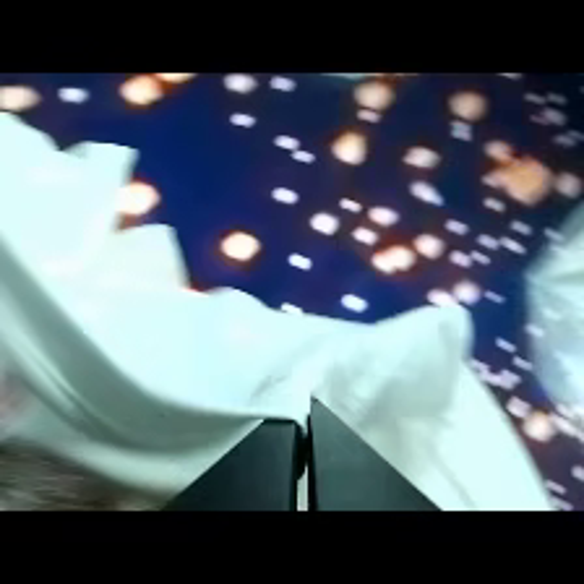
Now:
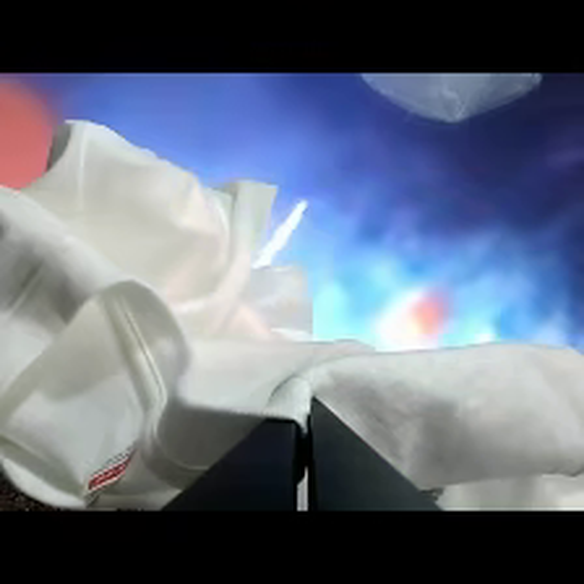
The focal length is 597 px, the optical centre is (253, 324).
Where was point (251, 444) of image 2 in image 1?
on the gripper
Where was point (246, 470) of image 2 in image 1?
on the gripper
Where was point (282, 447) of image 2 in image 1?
on the gripper
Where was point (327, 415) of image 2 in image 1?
on the gripper
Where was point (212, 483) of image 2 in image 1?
on the gripper
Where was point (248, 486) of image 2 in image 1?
on the gripper
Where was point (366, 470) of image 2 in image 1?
on the gripper
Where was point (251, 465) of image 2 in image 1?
on the gripper
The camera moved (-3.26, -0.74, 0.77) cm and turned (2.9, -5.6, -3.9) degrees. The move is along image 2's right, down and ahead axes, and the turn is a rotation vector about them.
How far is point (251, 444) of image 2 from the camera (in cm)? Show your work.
Same point in image 1: it moves with the camera, so can't triangulate
Depth by eye ≈ 13.1 cm
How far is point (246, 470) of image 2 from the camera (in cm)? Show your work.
Same point in image 1: it moves with the camera, so can't triangulate
Depth by eye ≈ 11.8 cm
